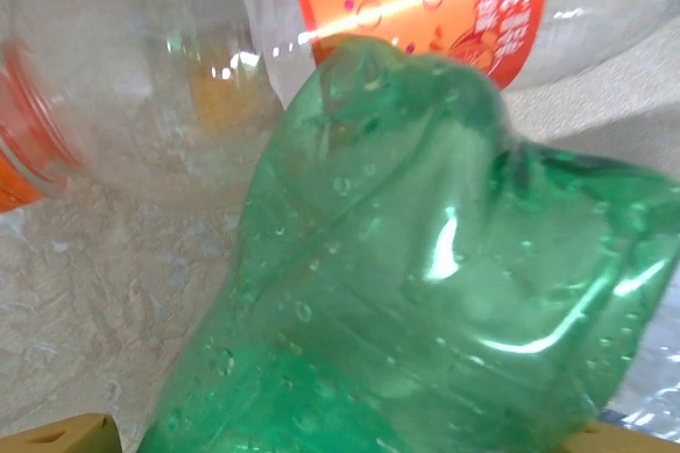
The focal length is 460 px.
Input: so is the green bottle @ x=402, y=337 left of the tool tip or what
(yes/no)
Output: No
